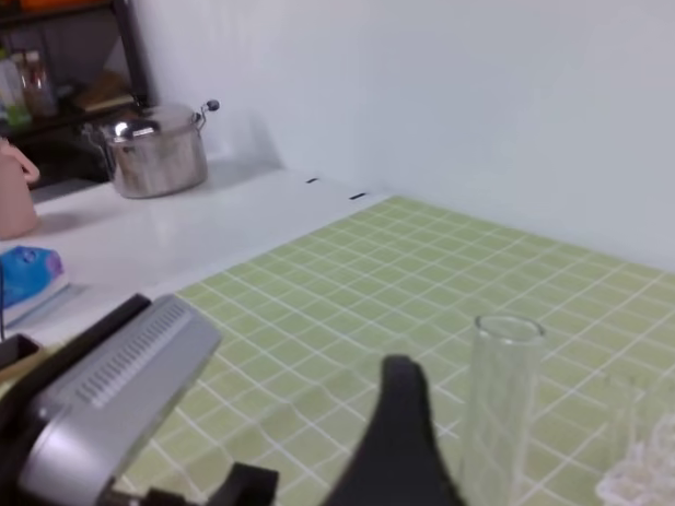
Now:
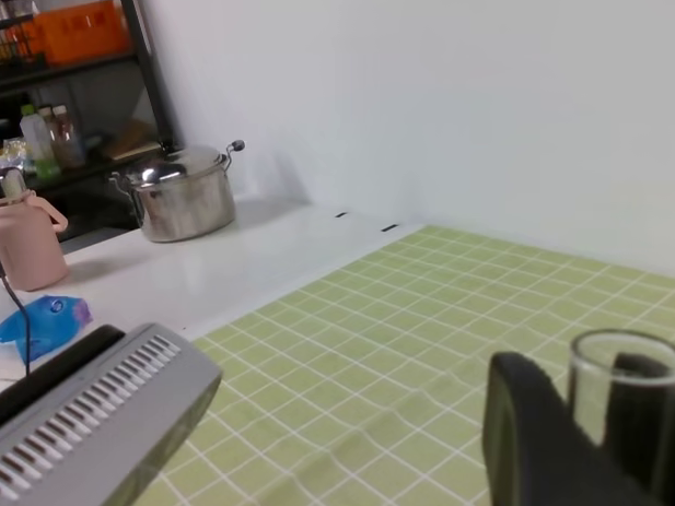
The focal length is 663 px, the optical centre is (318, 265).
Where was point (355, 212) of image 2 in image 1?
[325, 178]
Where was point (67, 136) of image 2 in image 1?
[39, 83]
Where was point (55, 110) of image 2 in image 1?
[27, 57]
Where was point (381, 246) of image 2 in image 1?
[348, 214]
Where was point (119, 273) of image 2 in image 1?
[91, 227]
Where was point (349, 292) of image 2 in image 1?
[316, 256]
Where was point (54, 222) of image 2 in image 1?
[25, 171]
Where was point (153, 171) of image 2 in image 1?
[127, 126]
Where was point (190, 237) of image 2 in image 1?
[162, 194]
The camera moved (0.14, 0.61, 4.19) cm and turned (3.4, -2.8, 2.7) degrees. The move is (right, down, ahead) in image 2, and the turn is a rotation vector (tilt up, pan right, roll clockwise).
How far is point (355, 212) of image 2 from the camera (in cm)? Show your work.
Match in image 1: (325, 178)
Lens distortion: small
Corrected for the turn = (325, 178) rotated by (-3.4, 2.8, -2.7) degrees = (354, 217)
Shift in y = 217 - 212 = 5 px, too small to triangulate
Estimated depth ≈ 128.7 cm
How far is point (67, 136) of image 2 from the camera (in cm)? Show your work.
Match in image 1: (39, 83)
Lens distortion: small
Corrected for the turn = (39, 83) rotated by (-3.4, 2.8, -2.7) degrees = (73, 140)
Shift in x = 73 - 67 = 6 px, too small to triangulate
Estimated depth ≈ 189.0 cm
